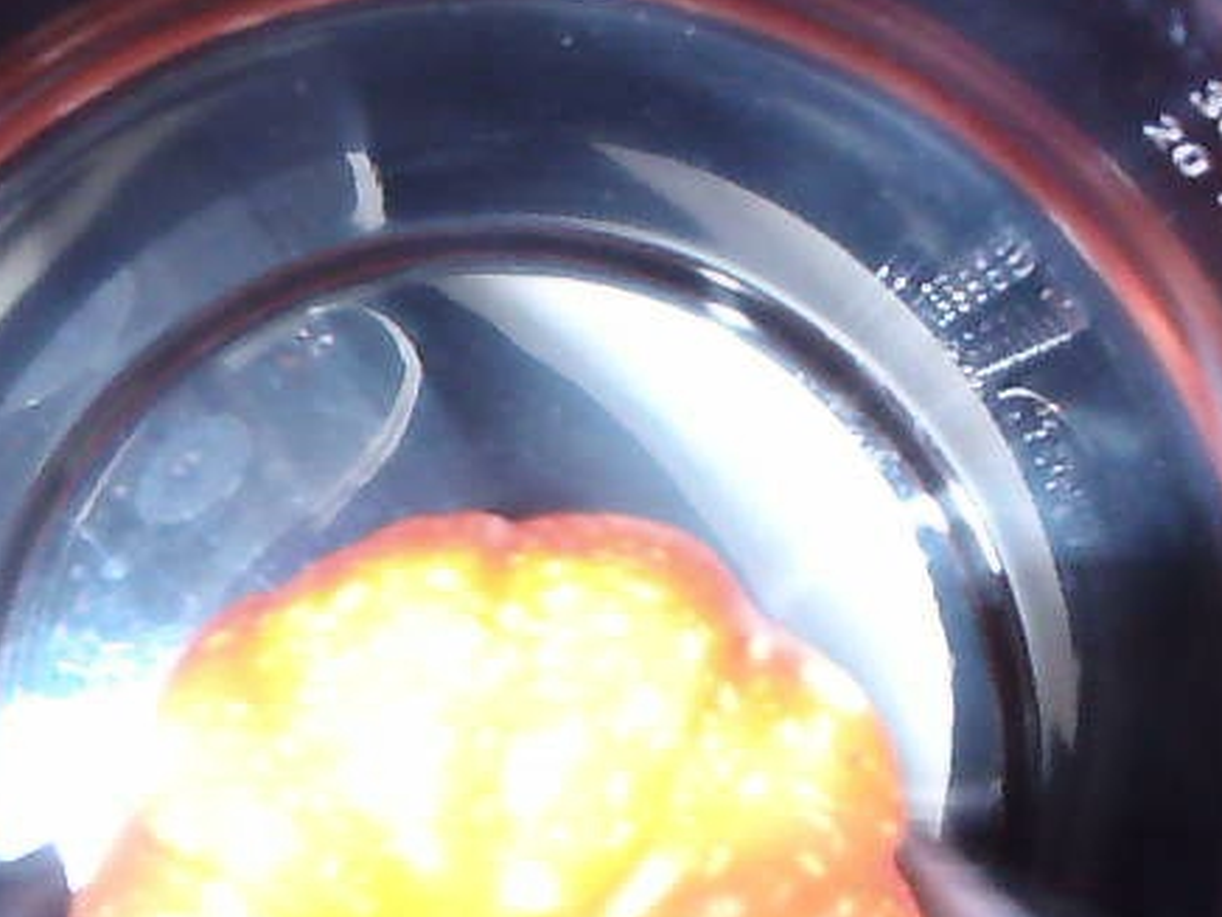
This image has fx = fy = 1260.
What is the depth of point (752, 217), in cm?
16.2
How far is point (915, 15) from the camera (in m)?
0.13
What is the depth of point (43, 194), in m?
0.14
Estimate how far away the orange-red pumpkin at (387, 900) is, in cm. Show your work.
True span ≈ 6.6 cm
Opposite edges: (74, 900), (915, 900)
Apparent span = 915 − 74 = 841 px
Distance = focal length × true span ÷ apparent span = 1260 × 6.6 ÷ 841 = 9.9 cm
